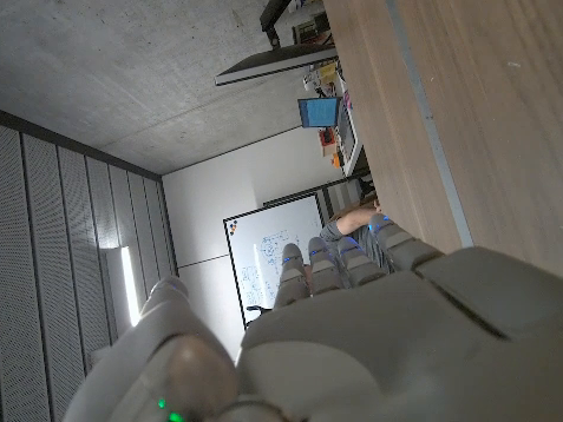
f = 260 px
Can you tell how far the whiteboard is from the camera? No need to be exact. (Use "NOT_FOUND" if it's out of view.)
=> 2.0 meters
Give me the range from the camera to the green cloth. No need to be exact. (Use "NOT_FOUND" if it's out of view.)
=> NOT_FOUND
